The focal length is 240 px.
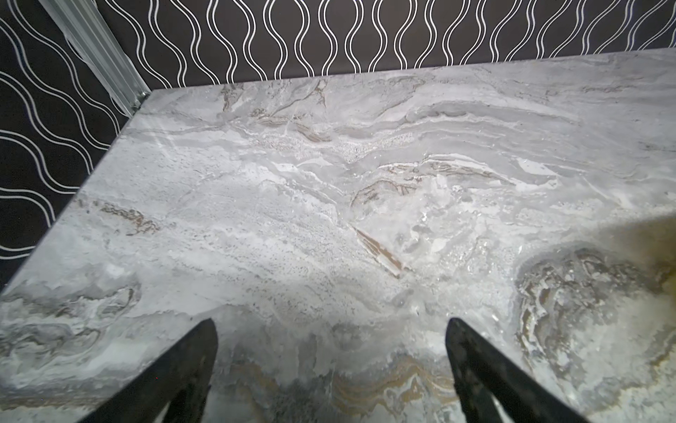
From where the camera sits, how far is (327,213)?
21.6cm

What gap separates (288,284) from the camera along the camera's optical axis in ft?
0.581

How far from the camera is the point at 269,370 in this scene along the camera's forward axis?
0.476 ft

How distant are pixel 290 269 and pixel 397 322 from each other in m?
0.085

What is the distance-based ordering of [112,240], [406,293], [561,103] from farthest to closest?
[561,103] > [112,240] > [406,293]

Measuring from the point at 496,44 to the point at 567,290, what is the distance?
40.7 centimetres

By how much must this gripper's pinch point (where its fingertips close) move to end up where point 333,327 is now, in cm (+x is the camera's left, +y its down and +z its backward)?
(0.0, 2.7, -6.4)

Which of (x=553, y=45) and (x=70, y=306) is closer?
(x=70, y=306)

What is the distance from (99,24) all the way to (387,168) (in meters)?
0.453

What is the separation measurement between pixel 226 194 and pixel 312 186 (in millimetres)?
85

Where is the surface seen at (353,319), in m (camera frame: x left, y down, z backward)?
(-0.013, 0.074, -0.161)

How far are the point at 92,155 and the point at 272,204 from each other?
31.6 centimetres

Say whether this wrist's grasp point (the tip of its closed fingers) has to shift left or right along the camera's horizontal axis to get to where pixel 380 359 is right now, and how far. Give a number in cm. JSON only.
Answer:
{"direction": "right", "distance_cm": 3.0}

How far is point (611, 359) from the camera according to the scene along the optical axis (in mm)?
142

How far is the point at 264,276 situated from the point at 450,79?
366mm

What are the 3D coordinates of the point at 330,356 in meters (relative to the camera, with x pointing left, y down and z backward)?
(0.002, 0.091, -0.148)

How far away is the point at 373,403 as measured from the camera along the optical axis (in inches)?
5.28

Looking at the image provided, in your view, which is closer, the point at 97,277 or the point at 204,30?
the point at 97,277

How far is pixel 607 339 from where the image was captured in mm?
148

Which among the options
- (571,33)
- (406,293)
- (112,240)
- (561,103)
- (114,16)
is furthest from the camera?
(571,33)

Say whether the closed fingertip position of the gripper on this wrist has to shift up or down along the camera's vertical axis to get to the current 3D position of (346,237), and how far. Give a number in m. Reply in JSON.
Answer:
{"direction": "up", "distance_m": 0.023}

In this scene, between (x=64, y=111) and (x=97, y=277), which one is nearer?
(x=97, y=277)

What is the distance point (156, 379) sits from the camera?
0.213 feet

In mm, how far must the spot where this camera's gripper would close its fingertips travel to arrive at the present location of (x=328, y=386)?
68

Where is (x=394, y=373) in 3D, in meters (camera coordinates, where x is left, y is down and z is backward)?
(-0.036, 0.096, -0.142)

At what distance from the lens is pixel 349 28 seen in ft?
1.228

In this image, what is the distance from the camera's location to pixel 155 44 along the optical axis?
36.7cm
